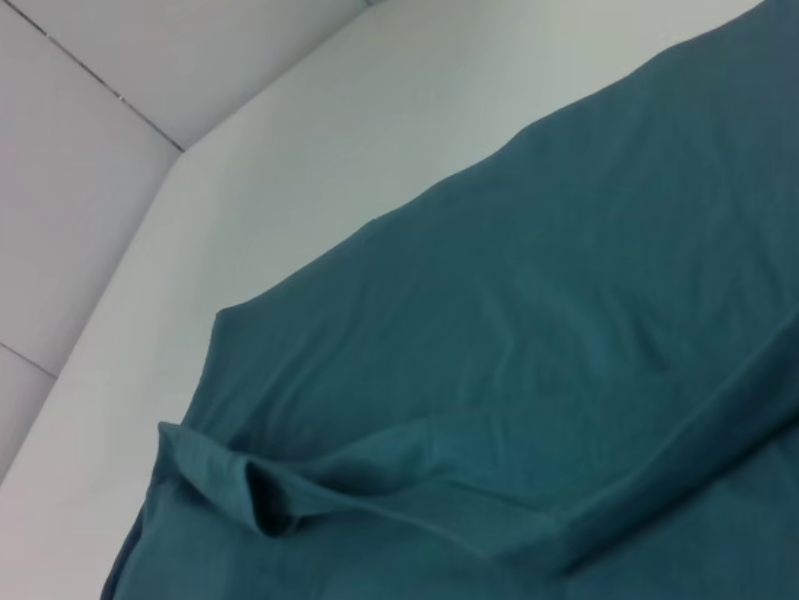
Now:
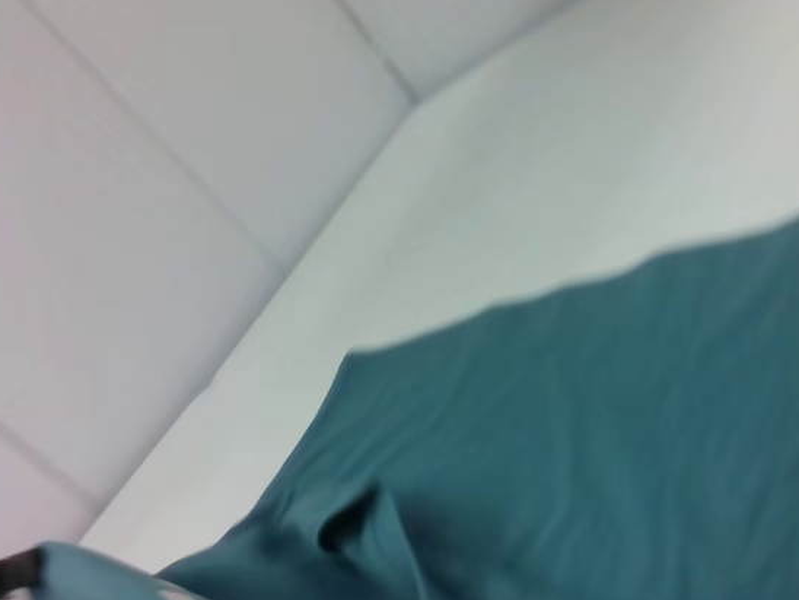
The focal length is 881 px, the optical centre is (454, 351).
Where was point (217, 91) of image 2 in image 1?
out of view
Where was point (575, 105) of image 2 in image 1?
[350, 169]
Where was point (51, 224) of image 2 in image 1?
out of view
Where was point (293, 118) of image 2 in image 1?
[31, 190]
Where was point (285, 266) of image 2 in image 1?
[50, 366]
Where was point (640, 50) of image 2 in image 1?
[413, 99]
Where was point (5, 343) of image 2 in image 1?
out of view
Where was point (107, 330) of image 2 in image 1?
out of view
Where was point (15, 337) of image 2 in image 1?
out of view
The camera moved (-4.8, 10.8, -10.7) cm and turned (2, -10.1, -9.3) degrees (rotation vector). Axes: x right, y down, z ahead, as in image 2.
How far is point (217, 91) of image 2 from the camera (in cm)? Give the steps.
Match in image 1: out of view, so can't triangulate
Depth by eye ~ 116.3 cm
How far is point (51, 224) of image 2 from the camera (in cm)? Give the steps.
Match in image 1: out of view, so can't triangulate
Depth by eye ~ 100.2 cm
